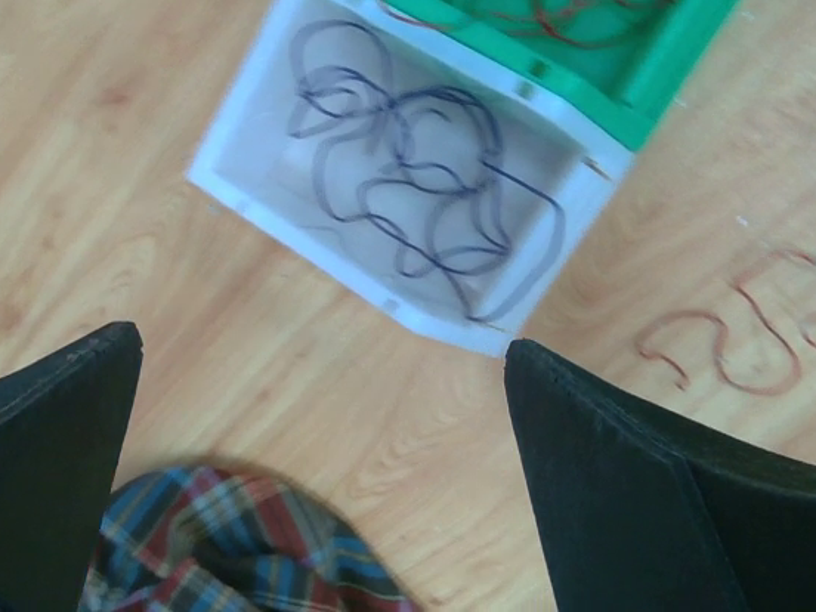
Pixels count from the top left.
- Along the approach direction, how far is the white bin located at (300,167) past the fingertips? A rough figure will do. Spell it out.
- seven inches
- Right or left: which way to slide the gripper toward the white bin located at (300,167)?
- left
